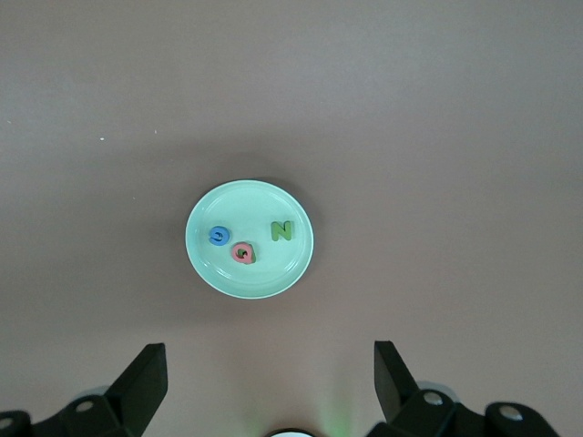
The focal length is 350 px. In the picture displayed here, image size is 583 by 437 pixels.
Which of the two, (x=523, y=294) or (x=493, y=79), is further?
(x=523, y=294)

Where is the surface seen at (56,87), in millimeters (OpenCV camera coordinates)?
(-338, -189, 499)

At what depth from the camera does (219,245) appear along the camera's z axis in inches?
22.19

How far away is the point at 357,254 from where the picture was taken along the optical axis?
0.581m

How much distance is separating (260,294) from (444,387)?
15.86 inches

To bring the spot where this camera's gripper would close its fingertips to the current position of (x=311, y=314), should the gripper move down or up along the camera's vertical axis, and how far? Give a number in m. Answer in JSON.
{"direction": "down", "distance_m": 0.106}

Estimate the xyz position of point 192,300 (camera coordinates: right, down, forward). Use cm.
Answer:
(-17.4, 14.0, 60.7)

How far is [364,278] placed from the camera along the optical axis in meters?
0.595

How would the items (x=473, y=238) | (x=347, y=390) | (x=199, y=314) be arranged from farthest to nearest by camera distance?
(x=347, y=390)
(x=199, y=314)
(x=473, y=238)

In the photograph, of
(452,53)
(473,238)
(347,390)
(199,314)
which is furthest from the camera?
(347,390)

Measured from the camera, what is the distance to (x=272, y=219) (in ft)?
1.830

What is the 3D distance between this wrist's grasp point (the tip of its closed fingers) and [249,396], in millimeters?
586

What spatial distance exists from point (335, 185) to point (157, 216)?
0.286m

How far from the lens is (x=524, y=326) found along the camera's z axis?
0.625 m

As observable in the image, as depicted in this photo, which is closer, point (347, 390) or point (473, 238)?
point (473, 238)

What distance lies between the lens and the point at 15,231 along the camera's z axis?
566 millimetres

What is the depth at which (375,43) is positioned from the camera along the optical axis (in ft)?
1.580

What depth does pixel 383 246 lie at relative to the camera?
0.576m

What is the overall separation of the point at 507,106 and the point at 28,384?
0.959 metres

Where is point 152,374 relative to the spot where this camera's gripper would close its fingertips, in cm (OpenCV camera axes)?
(-4.3, -0.1, -3.0)

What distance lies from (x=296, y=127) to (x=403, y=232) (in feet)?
0.780

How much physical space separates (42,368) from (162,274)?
0.318 metres

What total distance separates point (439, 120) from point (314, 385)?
1.688ft

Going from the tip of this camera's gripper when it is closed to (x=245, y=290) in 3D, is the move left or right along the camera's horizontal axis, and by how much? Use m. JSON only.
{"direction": "left", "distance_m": 0.069}

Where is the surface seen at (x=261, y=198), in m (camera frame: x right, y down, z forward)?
(-0.049, -0.033, 0.548)

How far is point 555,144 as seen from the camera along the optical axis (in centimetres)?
52.4

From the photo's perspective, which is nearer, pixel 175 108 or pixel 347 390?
pixel 175 108
